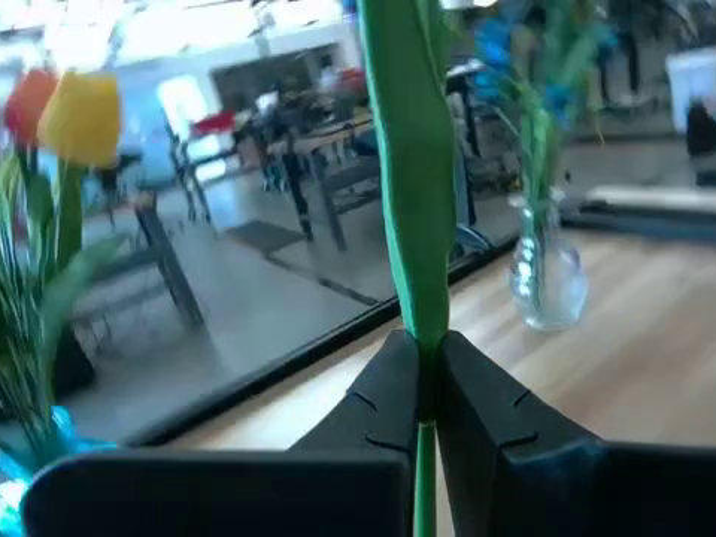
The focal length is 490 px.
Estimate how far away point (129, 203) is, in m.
3.11
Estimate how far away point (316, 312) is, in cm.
290.3
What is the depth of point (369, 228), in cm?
413.3
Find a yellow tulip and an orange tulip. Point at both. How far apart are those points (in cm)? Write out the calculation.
Yellow tulip: at (78, 126), depth ~ 23.6 cm
Orange tulip: at (32, 91), depth ~ 24.1 cm
Offset across the image ~ 3.3 cm
Depth offset = 24.1 - 23.6 = 0.5 cm
Total distance = sqrt(offset across the image**2 + depth offset**2) = sqrt(3.3**2 + 0.5**2) = 3.3 cm
